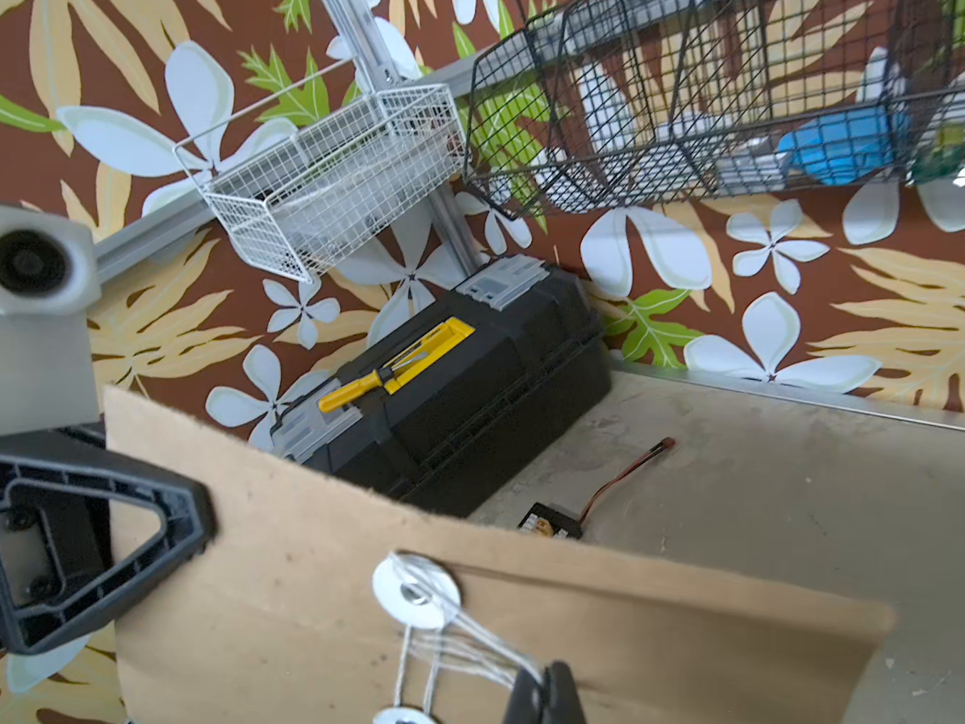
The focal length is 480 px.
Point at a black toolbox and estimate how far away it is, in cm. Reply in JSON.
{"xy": [472, 390], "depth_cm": 54.5}
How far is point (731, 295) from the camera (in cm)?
56.3
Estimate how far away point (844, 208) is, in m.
0.433
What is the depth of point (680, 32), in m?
0.417
